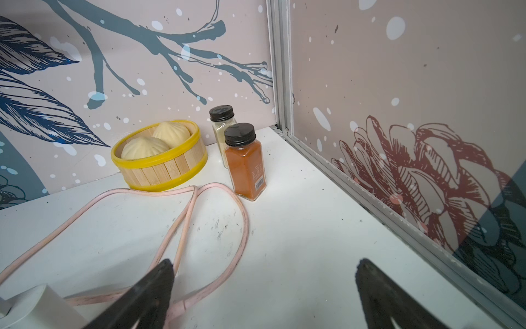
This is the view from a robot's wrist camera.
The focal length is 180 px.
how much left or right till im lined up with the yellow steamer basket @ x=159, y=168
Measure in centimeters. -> Left by 18.1 centimeters.
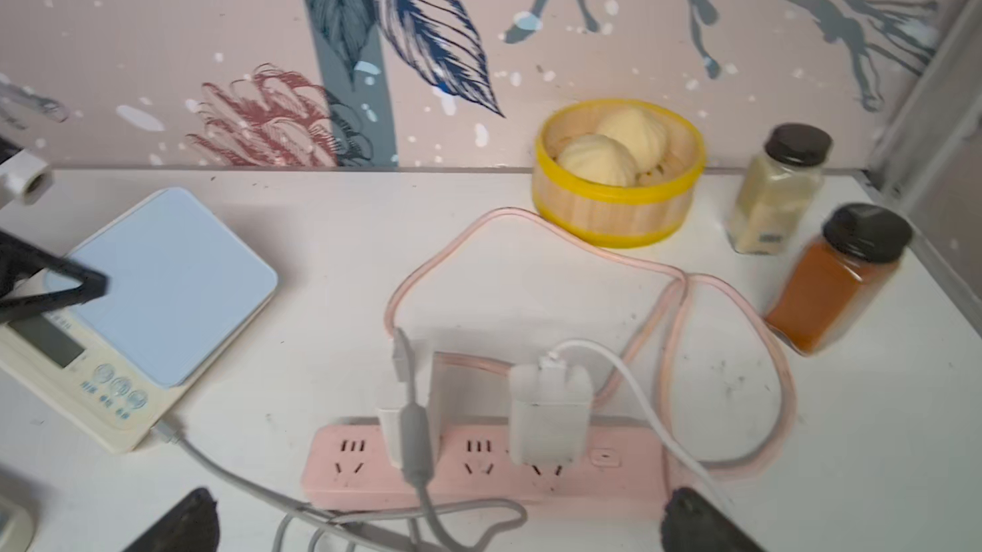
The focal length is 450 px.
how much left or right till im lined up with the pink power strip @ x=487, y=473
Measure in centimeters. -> Right by 2.9 centimeters.
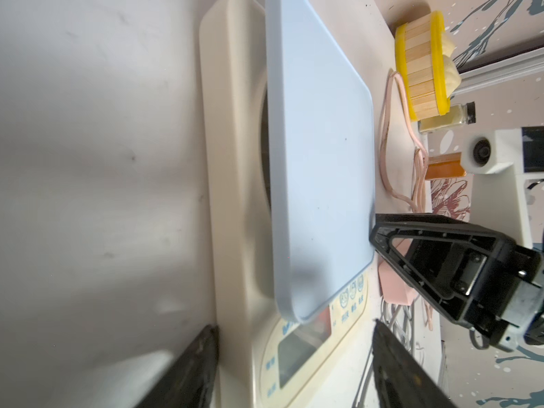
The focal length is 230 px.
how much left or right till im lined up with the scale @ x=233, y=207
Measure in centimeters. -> Left by 2.1 centimeters.
